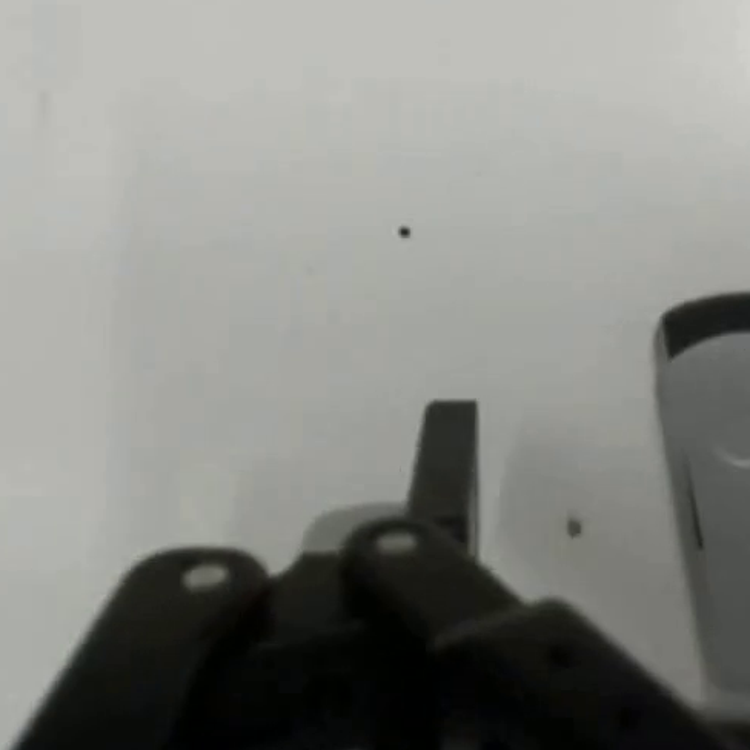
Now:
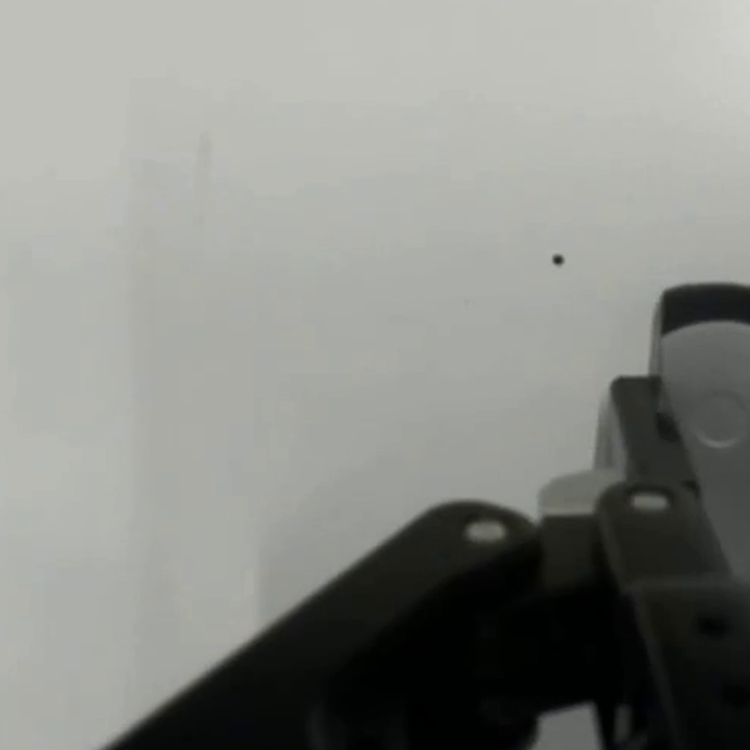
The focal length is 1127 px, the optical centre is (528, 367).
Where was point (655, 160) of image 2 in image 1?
[507, 132]
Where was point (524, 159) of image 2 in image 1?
[373, 125]
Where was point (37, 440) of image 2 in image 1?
out of view
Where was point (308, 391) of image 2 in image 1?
[145, 359]
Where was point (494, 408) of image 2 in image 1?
[335, 385]
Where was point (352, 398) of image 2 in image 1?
[191, 369]
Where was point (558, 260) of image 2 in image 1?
[405, 233]
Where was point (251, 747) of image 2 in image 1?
on the gripper
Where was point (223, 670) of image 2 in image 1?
on the gripper
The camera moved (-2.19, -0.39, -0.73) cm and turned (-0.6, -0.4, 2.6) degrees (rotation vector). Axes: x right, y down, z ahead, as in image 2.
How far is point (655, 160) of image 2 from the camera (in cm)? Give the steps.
Match in image 1: (507, 132)
Lens distortion: small
With the camera's turn undone = (507, 132) rotated by (0.6, 0.4, -2.6) degrees = (504, 121)
Shift in x = 504 - 655 = -151 px
Pixels from centre = 504 - 528 = -24 px
Depth = (focal length * move right - pixels from centre * move ahead) / shift = (1127 * (-2.19) - (-24) * (-0.73)) / (-151) = (-2468.13 - 17.52) / (-151) = -2485.65 / (-151) = 16.5 cm
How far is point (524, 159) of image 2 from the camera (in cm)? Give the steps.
Match in image 1: (373, 125)
Lens distortion: small
With the camera's turn undone = (373, 125) rotated by (0.6, 0.4, -2.6) degrees = (370, 120)
Shift in x = 370 - 524 = -154 px
Pixels from centre = 370 - 528 = -158 px
Depth = (focal length * move right - pixels from centre * move ahead) / shift = (1127 * (-2.19) - (-158) * (-0.73)) / (-154) = (-2468.13 - 115.34) / (-154) = -2583.47 / (-154) = 16.8 cm
